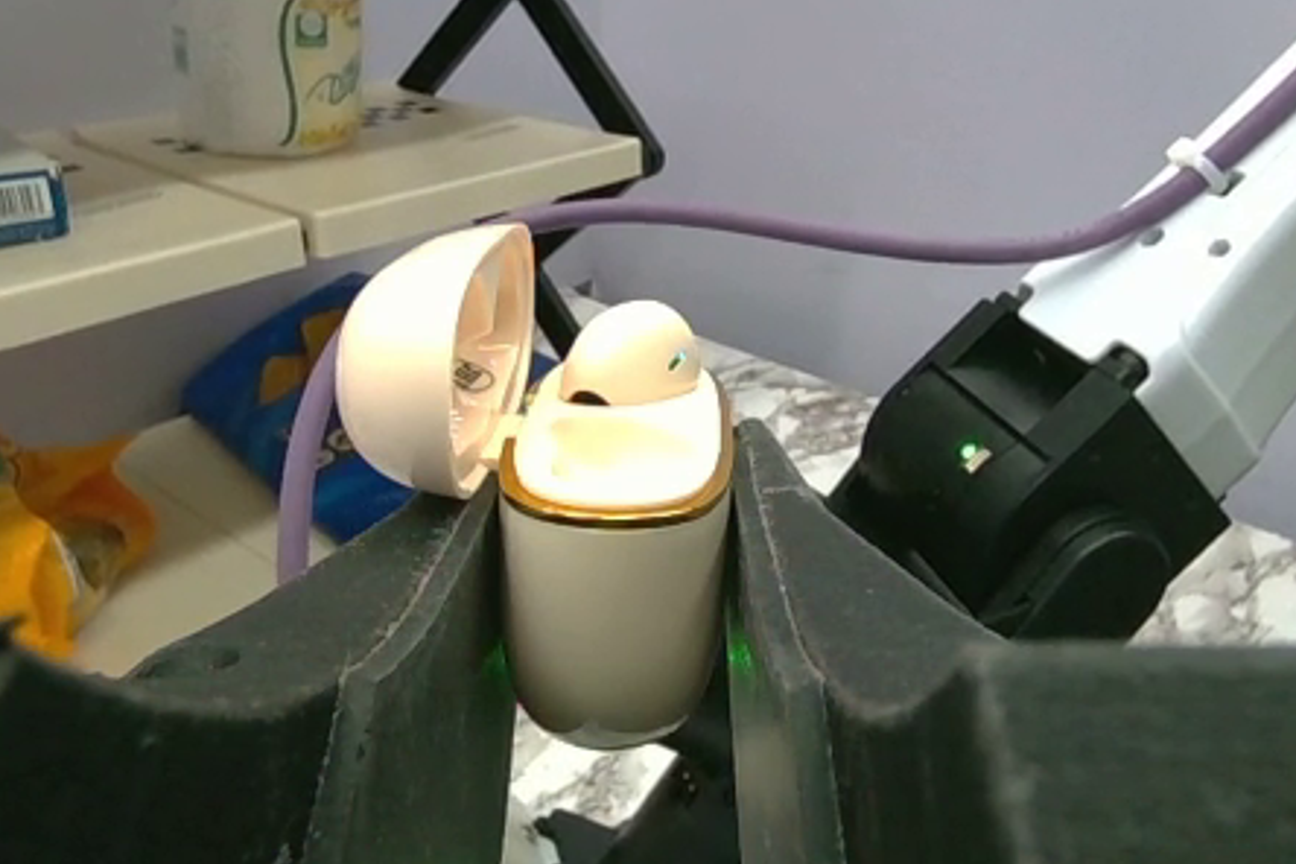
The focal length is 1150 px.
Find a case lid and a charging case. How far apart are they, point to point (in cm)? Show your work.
Case lid: at (439, 331), depth ≈ 10.6 cm
Charging case: at (614, 491), depth ≈ 10.4 cm
Difference across the image ≈ 2.2 cm
Depth difference = 10.6 − 10.4 = 0.2 cm
Distance = √(difference across the image² + depth difference²) = √(2.2² + 0.2²) = 2.2 cm
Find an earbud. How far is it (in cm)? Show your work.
Pixel: (631, 354)
Edge pixels: (570, 353), (696, 353)
Apparent size = 696 − 570 = 126 px
Actual size ≈ 1.4 cm
Depth = focal length × actual size / apparent size = 1150 × 1.4 / 126 = 12.8 cm
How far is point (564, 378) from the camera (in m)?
0.127
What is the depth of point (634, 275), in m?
1.111
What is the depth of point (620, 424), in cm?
11.8
